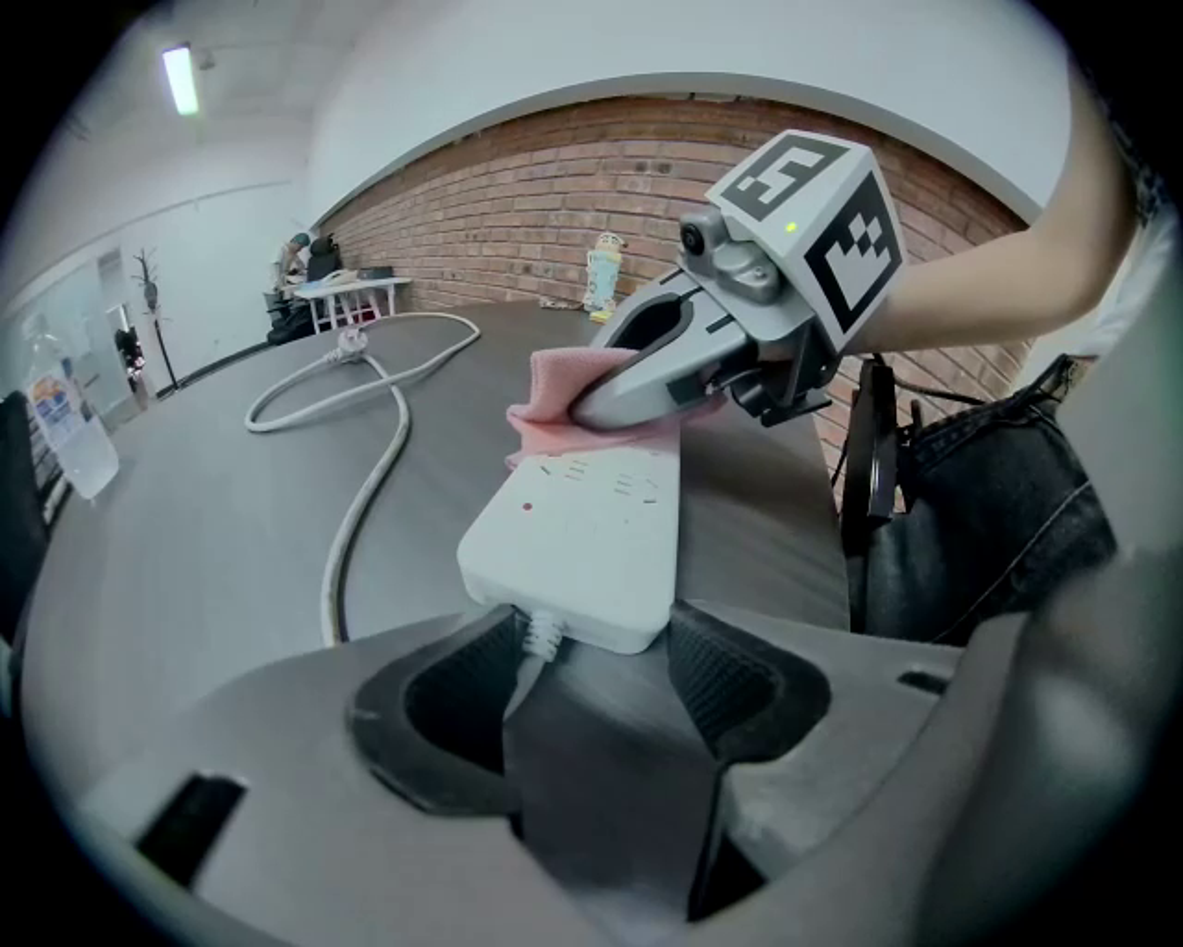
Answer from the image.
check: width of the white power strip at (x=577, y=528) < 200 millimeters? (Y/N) Y
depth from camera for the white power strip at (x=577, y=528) roughly 4.5 inches
